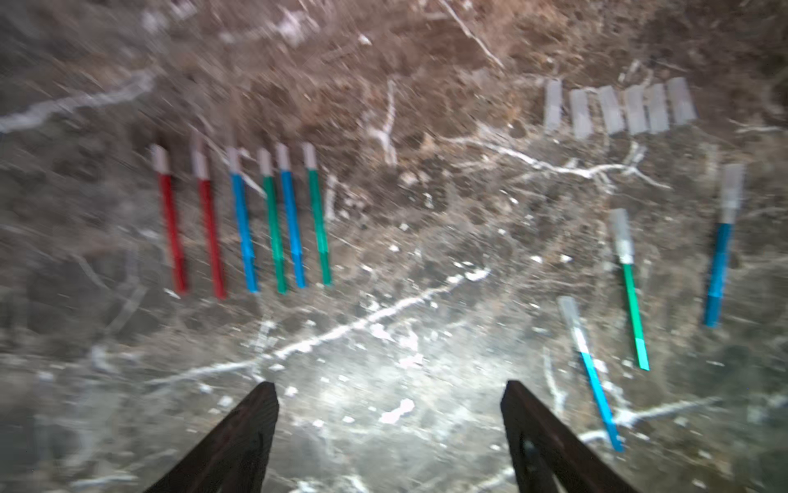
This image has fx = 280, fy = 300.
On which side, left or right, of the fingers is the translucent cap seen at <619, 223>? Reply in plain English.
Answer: Right, no doubt.
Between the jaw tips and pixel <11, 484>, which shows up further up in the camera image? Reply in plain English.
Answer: The jaw tips are further up in the camera image.
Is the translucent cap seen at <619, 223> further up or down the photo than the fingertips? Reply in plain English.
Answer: In the photo, the translucent cap seen at <619, 223> appears further up.
